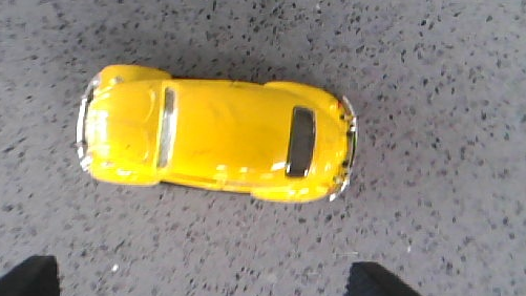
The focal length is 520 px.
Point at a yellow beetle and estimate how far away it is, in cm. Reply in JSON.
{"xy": [274, 141], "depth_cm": 18.6}
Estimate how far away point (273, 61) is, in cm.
22.0
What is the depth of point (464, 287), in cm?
21.6
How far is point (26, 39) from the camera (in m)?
0.227
